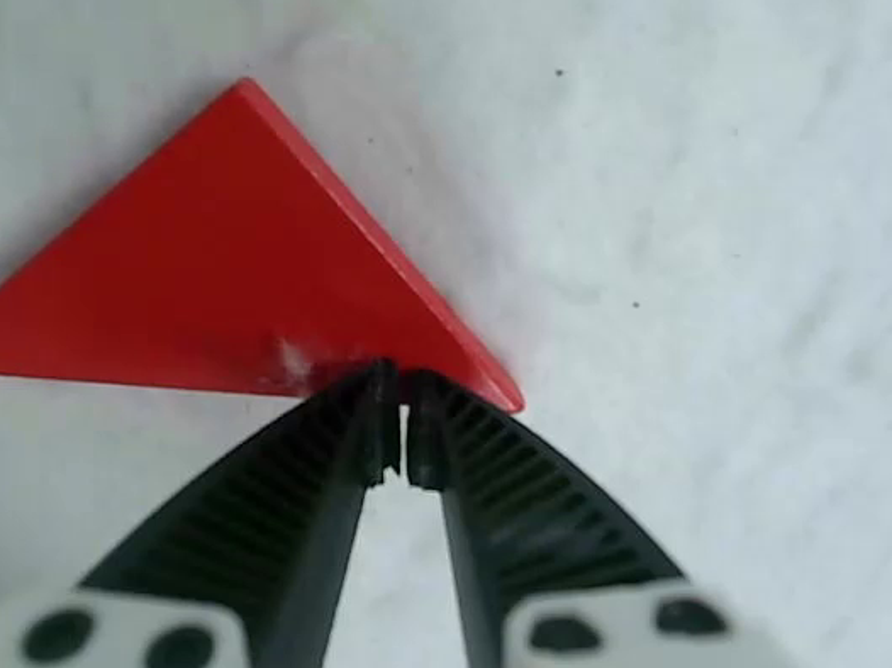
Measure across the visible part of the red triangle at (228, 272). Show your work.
Real size ≈ 4.8 cm
Opposite edges: (220, 390), (243, 80)
Size in the image = √((243 - 220)² + (390 - 80)²) = 311 px
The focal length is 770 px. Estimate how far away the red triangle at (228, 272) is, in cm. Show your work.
Distance from the camera = focal length · real size / size in the image = 770 · 4.8 / 311 = 11.9 cm
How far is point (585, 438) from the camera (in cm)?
13.6
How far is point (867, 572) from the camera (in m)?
0.15
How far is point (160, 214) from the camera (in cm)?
10.9
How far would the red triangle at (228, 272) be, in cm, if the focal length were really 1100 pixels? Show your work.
Distance from the camera = focal length · real size / size in the image = 1100 · 4.8 / 311 = 17.0 cm
